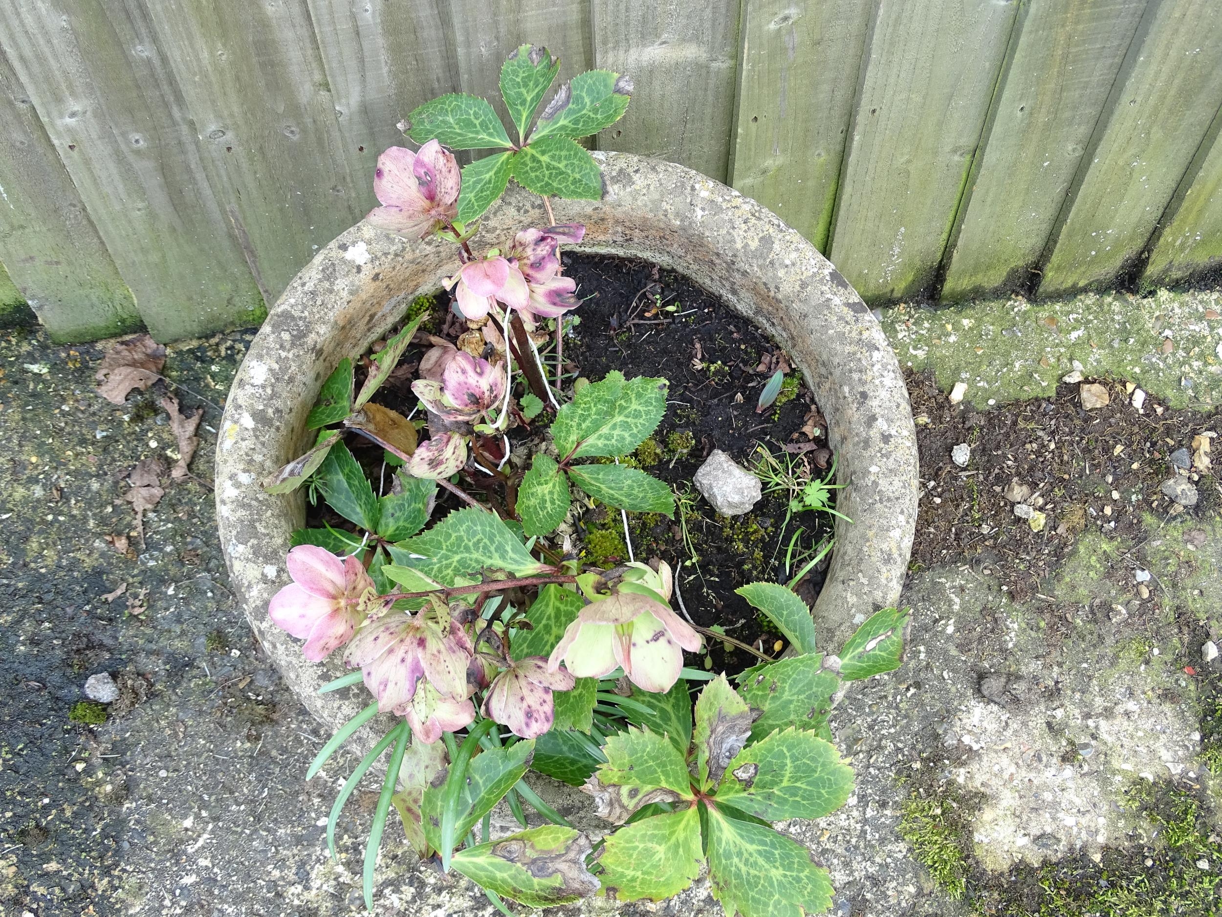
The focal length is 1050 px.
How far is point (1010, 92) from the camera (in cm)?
84.1
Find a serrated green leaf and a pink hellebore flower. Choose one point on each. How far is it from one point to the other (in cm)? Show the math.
Serrated green leaf: pixel (467, 548), depth ≈ 56.5 cm
Pink hellebore flower: pixel (627, 641), depth ≈ 51.2 cm
Gap in the image plane ≈ 9.4 cm
Depth gap = 56.5 - 51.2 = 5.3 cm
Total distance = sqrt(gap in the image plane^2 + depth gap^2) = sqrt(9.4^2 + 5.3^2) = 10.8 cm
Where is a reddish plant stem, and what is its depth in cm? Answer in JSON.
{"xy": [487, 586], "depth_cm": 56.6}
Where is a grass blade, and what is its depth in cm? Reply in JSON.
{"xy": [456, 790], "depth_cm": 59.6}
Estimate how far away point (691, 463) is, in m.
0.783
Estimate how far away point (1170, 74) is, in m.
0.850
